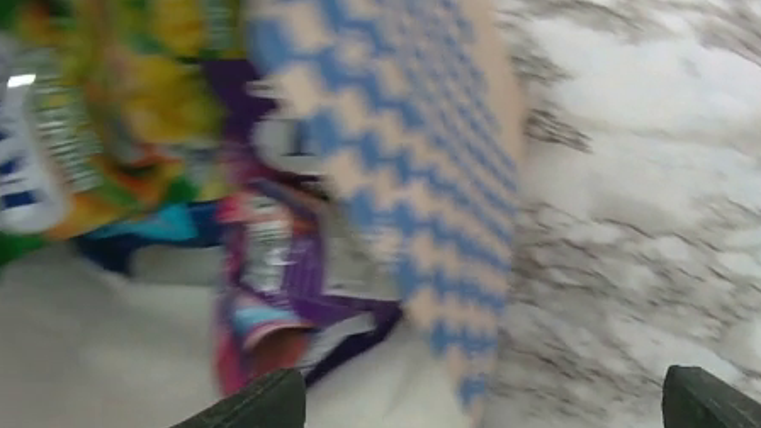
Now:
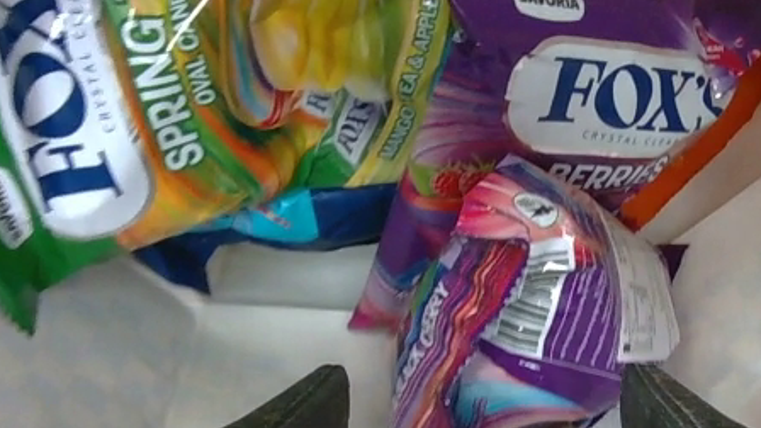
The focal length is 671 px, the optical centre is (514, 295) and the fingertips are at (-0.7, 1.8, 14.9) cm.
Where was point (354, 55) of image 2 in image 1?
[191, 121]
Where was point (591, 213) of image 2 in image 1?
[311, 205]
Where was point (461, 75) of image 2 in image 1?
[232, 134]
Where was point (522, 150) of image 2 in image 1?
[270, 173]
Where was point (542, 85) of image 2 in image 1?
[277, 133]
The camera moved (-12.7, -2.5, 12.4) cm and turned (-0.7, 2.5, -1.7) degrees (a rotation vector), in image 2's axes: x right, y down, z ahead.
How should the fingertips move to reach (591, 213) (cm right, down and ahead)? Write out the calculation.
Match in image 1: (311, 205)
Lens distortion: small
Corrected for the turn = (311, 205) rotated by (0.7, -2.5, 1.7) degrees = (281, 189)
Disparity in x = 281 − 591 = -310 px
Pixels from centre = 281 − 514 = -233 px
Depth = (focal length × move right − pixels from centre × move ahead) / disparity = (671 × (-12.7) − (-233) × 12.4) / (-310) = (-8521.7 − (-2889.2)) / (-310) = -5632.5 / (-310) = 18.2 cm
Right of the camera = (x − centre x) × depth / focal length = (591 − 514) × 18.2 / 671 = 2.1 cm
Down from the camera = (y − centre y) × depth / focal length = (213 − 295) × 18.2 / 671 = -2.2 cm
Offset = (right, down, depth) − fingertips = (2.1, -2.2, 18.2) − (-0.7, 1.8, 14.9) = (2.8, -4.0, 3.3) cm
If I closed now, would that point be between the fingertips? no
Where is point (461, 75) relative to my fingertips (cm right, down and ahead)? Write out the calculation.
Match in image 1: (232, 134)
Lens distortion: small
Corrected for the turn = (232, 134) rotated by (0.7, -2.5, 1.7) degrees = (201, 113)
Disparity in x = 201 − 461 = -260 px
Pixels from centre = 201 − 514 = -313 px
Depth = (focal length × move right − pixels from centre × move ahead) / disparity = (671 × (-12.7) − (-313) × 12.4) / (-260) = (-8521.7 − (-3881.2)) / (-260) = -4640.5 / (-260) = 17.8 cm
Right of the camera = (x − centre x) × depth / focal length = (461 − 514) × 17.8 / 671 = -1.4 cm
Down from the camera = (y − centre y) × depth / focal length = (75 − 295) × 17.8 / 671 = -5.8 cm
Offset = (right, down, depth) − fingertips = (-1.4, -5.8, 17.8) − (-0.7, 1.8, 14.9) = (-0.7, -7.6, 2.9) cm
If I closed now, would that point be between the fingertips? no
